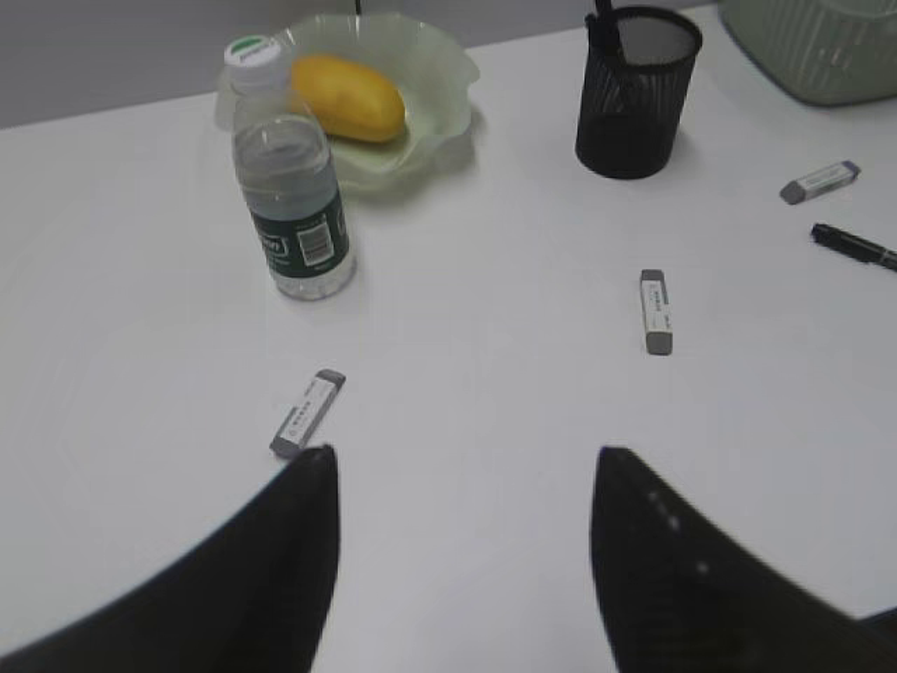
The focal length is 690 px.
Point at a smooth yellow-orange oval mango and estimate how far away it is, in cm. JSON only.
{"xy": [356, 104], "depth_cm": 55.7}
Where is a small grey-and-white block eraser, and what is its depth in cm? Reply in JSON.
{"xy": [655, 300], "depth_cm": 46.5}
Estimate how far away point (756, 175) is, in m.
0.56
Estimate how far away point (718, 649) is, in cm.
6.8
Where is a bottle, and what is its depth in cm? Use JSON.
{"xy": [282, 150], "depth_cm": 40.0}
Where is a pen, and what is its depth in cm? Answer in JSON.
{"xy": [830, 237], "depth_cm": 50.0}
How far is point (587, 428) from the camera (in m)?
0.42
